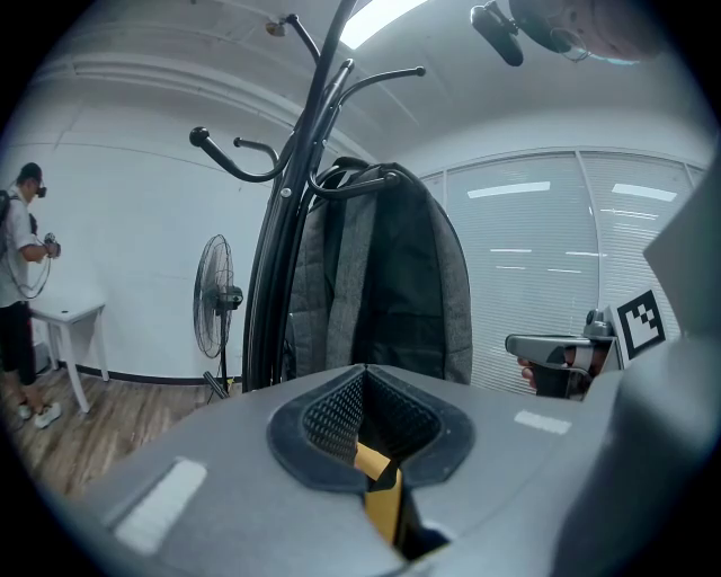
How far into the scene is the standing fan located at (214,311), counting from the camera? Round it. Use a full sentence.
=> In camera coordinates, the standing fan located at (214,311) has a depth of 91 cm.
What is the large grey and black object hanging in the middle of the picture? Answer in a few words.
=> A backpack
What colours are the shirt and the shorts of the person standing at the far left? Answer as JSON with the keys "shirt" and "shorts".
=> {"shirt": "white", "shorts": "black"}
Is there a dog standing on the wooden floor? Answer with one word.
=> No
